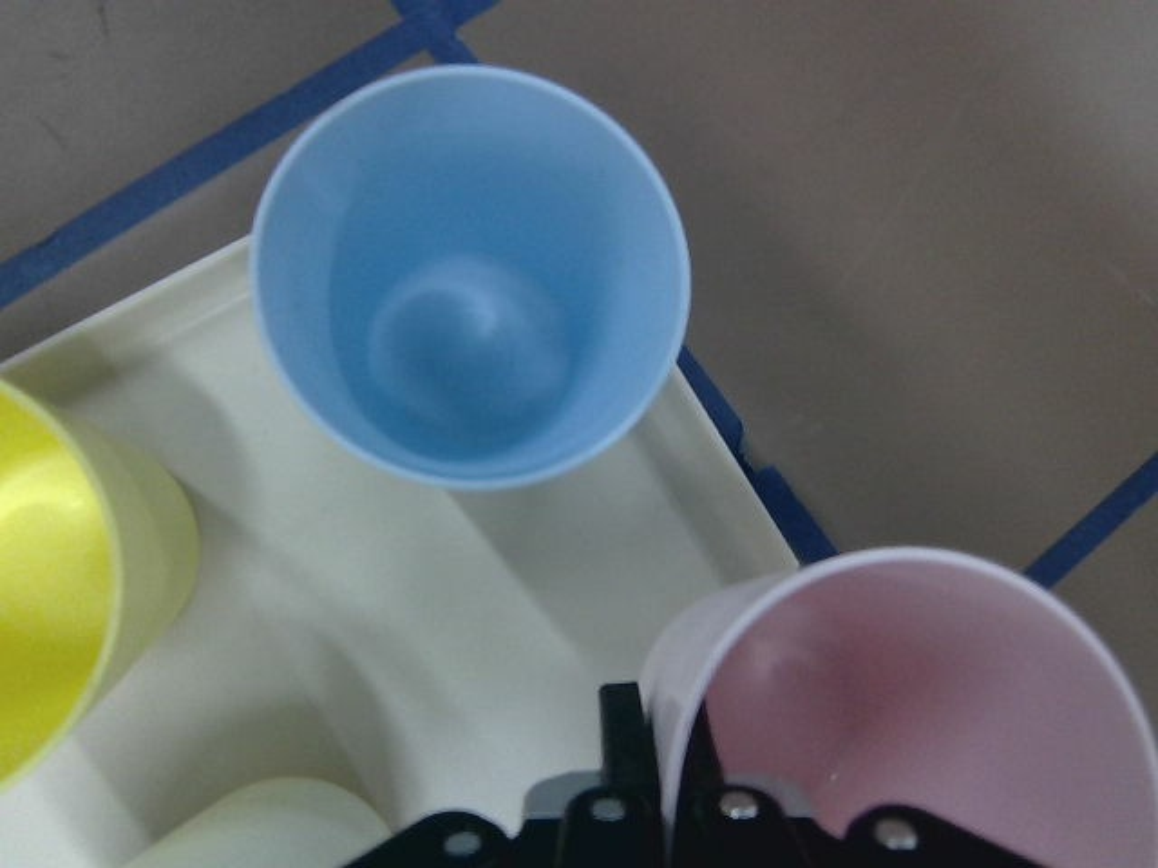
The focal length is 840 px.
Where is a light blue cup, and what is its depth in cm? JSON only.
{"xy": [471, 273], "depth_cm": 22.6}
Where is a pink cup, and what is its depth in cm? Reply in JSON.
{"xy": [903, 706], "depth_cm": 19.3}
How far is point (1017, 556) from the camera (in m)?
0.256
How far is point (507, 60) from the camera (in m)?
0.240
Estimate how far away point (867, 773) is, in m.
0.203
